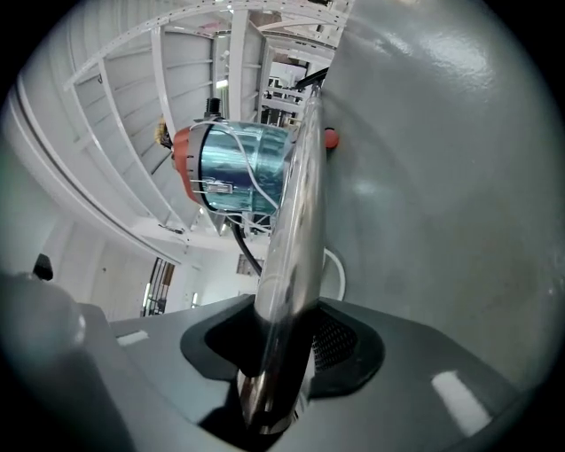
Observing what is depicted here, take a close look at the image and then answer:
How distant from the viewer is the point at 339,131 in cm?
24.9

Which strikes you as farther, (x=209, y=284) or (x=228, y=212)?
(x=209, y=284)

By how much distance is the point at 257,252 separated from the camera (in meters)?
1.872

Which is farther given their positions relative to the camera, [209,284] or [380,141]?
[209,284]

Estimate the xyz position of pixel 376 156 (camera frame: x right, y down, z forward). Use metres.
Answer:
(0.126, -0.095, 0.147)

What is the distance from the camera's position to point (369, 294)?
131 mm

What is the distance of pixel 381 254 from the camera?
0.127 m

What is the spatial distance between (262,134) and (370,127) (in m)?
0.259

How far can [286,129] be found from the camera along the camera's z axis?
0.341 metres

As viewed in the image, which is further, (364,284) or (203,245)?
(203,245)

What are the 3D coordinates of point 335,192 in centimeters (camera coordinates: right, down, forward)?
(10.6, -6.6, 25.1)

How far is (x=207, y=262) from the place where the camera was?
4.672 metres

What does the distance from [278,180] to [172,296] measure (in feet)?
16.354

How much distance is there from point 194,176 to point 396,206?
0.411 m

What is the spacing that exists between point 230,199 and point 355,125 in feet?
1.134

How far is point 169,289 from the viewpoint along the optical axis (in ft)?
10.605

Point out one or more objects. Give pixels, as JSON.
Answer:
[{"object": "metal wand", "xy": [287, 266]}]

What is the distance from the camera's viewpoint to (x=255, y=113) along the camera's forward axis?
880 millimetres
